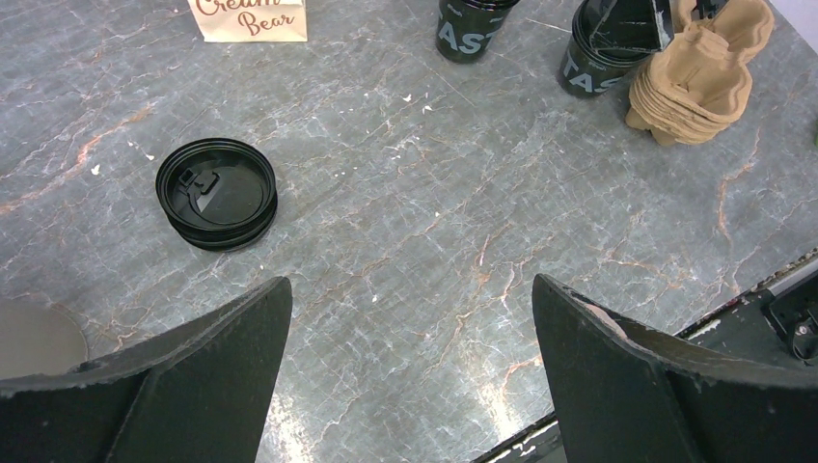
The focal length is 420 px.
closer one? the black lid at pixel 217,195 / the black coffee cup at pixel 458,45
black lid
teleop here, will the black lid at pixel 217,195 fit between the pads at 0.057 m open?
No
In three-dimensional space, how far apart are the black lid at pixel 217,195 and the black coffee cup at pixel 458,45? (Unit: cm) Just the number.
30
